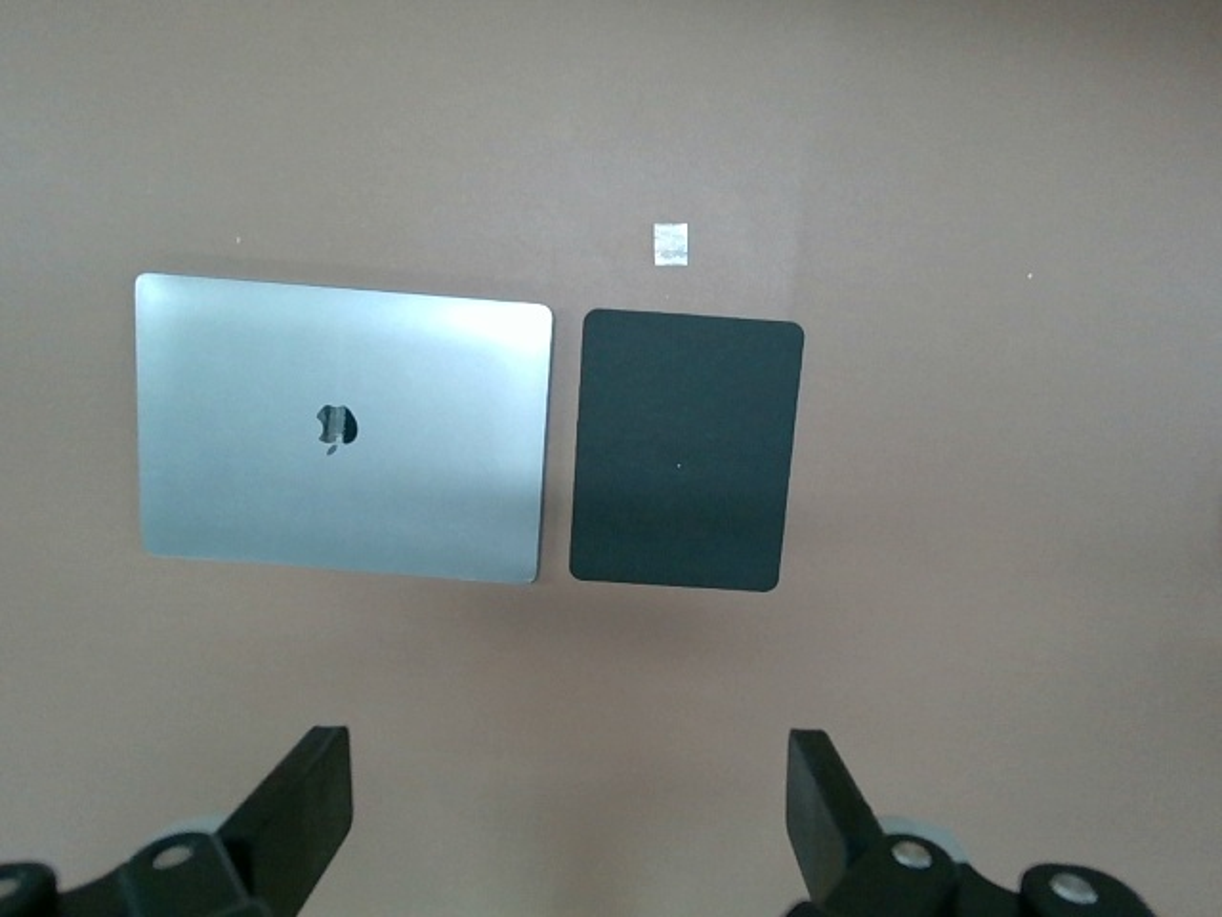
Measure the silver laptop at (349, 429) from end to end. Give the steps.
True span ≈ 30.4 cm
Edges: (137, 413), (543, 445)
Span in pixels = √((543 - 137)² + (445 - 413)²) = 407 px
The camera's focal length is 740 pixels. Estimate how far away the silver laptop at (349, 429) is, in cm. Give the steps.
Distance = focal length · true span / span in pixels = 740 · 30.4 / 407 = 55.3 cm
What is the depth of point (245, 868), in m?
0.112
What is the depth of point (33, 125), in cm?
52.4
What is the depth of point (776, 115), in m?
0.524
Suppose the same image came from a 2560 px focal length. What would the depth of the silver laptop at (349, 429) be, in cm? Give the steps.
Distance = focal length · true span / span in pixels = 2560 · 30.4 / 407 = 191.2 cm
